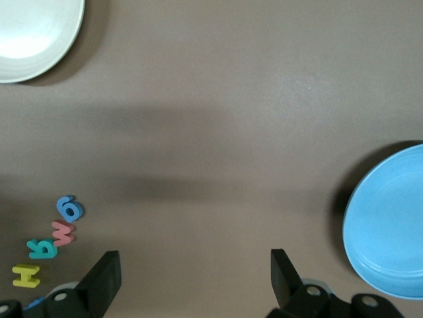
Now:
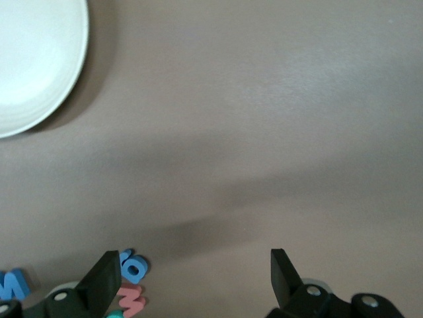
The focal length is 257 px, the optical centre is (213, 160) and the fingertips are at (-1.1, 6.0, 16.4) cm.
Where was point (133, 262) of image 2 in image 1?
[72, 205]
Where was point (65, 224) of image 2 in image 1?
[26, 162]
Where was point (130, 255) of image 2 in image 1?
[70, 200]
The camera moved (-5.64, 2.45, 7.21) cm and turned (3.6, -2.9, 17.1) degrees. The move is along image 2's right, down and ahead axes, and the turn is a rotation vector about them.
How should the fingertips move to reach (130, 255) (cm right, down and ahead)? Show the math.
Same point in image 1: (70, 200)
Lens distortion: small
With the camera's turn undone = (70, 200) rotated by (-3.6, 2.9, -17.1) degrees = (104, 254)
Disparity in x = 104 − 130 = -26 px
Pixels from centre = 104 − 213 = -109 px
Depth = (focal length × move right − pixels from centre × move ahead) / disparity = (257 × (-5.64) − (-109) × 7.21) / (-26) = (-1449.48 − (-785.89)) / (-26) = -663.59 / (-26) = 25.5 cm
Right of the camera = (x − centre x) × depth / focal length = (130 − 213) × 25.5 / 257 = -8.2 cm
Down from the camera = (y − centre y) × depth / focal length = (255 − 160) × 25.5 / 257 = 9.4 cm
Offset = (right, down, depth) − fingertips = (-8.2, 9.4, 25.5) − (-1.1, 6.0, 16.4) = (-7.1, 3.4, 9.1) cm
Between the fingers? no
